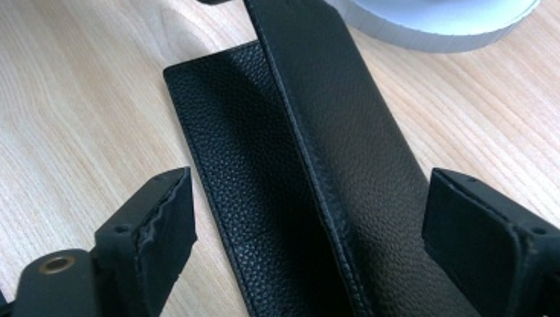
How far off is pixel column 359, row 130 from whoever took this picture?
0.118 m
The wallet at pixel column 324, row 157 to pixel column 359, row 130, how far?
0.035 m
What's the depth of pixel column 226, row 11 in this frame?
0.192 m
